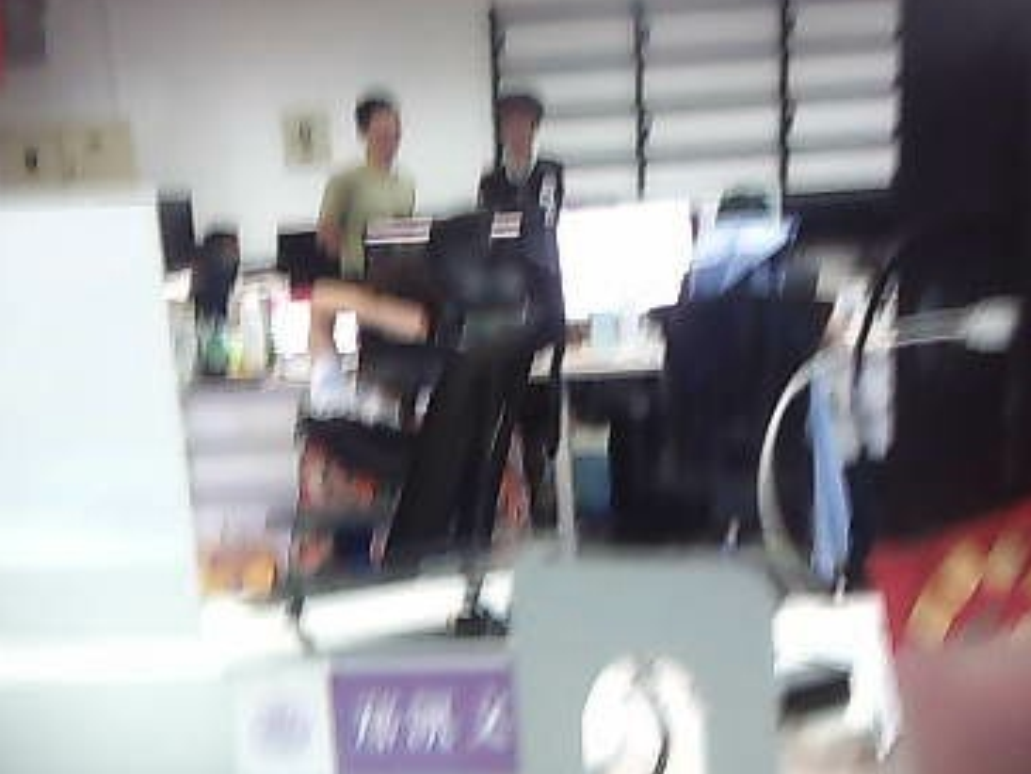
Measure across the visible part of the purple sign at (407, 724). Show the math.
Actual size ≈ 10.9 cm
Opposite edges: (336, 728), (516, 719)
Size in the image = √((516 − 336)² + (728 − 719)²) = 180 px
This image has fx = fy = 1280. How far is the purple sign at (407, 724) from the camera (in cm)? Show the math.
Distance from the camera = focal length × actual size / size in the image = 1280 × 10.9 / 180 = 77.5 cm
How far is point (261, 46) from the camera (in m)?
5.97
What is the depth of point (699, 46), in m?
5.80
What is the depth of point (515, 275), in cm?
172.9
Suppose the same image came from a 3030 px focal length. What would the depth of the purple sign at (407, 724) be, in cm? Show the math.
Distance from the camera = focal length × actual size / size in the image = 3030 × 10.9 / 180 = 183.5 cm
